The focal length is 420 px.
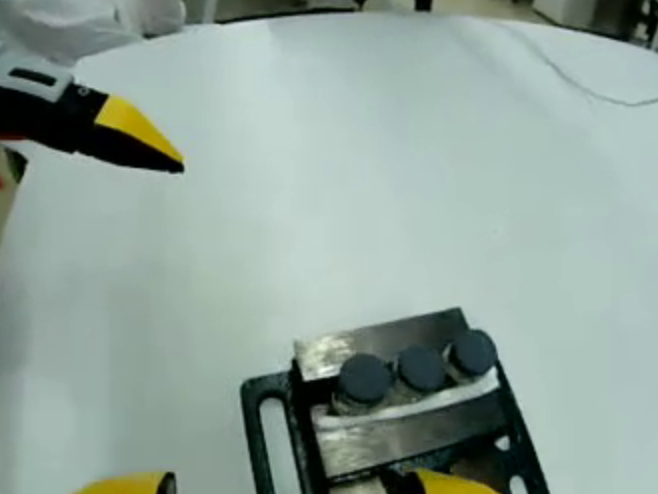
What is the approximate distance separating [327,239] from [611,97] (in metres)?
0.47

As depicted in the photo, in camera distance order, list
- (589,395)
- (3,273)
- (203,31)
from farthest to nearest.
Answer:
(203,31)
(3,273)
(589,395)

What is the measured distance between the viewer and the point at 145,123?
0.568 feet

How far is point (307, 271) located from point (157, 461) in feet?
0.45

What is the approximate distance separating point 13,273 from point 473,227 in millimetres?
327

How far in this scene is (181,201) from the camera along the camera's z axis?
28.8 cm

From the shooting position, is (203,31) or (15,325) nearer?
(15,325)

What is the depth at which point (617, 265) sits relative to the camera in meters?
0.27

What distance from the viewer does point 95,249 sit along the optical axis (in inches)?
10.11

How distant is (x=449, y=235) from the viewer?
0.28 meters

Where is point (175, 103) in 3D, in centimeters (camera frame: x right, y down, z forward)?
(-14.6, -14.3, 37.7)

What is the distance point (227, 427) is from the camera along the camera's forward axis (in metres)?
0.19

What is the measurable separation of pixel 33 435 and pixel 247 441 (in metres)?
0.12

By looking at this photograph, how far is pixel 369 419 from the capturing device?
15.0 cm

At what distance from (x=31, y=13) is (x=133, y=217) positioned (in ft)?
2.26

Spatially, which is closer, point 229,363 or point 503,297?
point 229,363

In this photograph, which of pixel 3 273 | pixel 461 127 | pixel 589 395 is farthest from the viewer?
pixel 461 127

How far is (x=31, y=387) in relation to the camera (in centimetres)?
18.9

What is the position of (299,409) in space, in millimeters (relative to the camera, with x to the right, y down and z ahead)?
(-13, 75, 187)

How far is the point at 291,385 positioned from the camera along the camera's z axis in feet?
0.65

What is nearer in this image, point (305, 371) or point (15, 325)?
point (305, 371)

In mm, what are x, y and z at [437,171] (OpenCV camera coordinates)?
(84, -59, 319)

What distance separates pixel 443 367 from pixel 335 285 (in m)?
0.11
